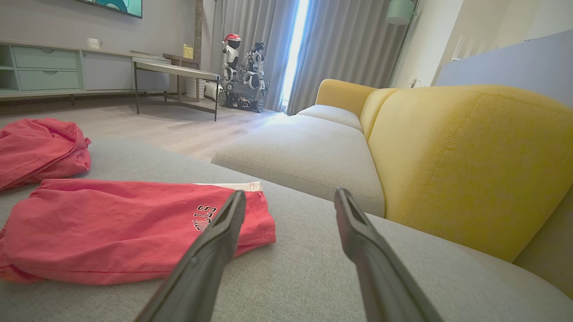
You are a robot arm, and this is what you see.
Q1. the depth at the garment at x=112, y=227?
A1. From the lens, the garment at x=112, y=227 is about 0.23 m away.

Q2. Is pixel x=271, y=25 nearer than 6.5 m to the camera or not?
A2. Yes

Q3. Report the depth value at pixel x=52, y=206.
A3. The distance between the lens and pixel x=52, y=206 is 0.21 m.

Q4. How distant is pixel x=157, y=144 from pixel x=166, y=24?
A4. The direct distance between pixel x=166, y=24 and pixel x=157, y=144 works out to 2.28 m.

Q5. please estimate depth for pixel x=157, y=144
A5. The range from the camera to pixel x=157, y=144 is 1.49 m.

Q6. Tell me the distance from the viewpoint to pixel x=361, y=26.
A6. The camera sees pixel x=361, y=26 at a depth of 3.16 m.

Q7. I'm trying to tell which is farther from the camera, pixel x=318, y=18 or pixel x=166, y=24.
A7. Seen from the camera, of pixel x=318, y=18 and pixel x=166, y=24 the further one is pixel x=318, y=18.

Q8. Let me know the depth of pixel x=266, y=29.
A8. The estimated depth of pixel x=266, y=29 from the camera is 3.48 m.

